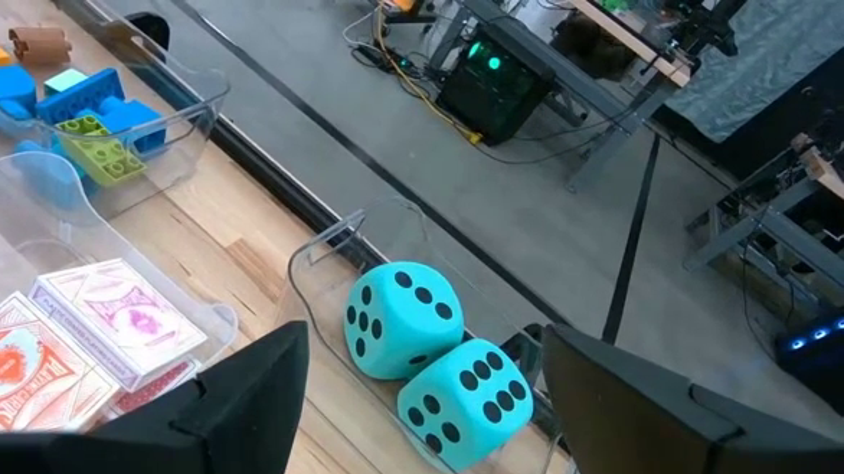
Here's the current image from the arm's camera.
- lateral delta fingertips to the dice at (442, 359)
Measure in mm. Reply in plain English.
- Relative to the jaws, the side-to-side position of the dice at (442, 359) is 37 mm to the right.
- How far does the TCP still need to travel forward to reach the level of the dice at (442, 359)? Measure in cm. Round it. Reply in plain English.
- The axial distance from the jaws to the dice at (442, 359) is 23 cm.
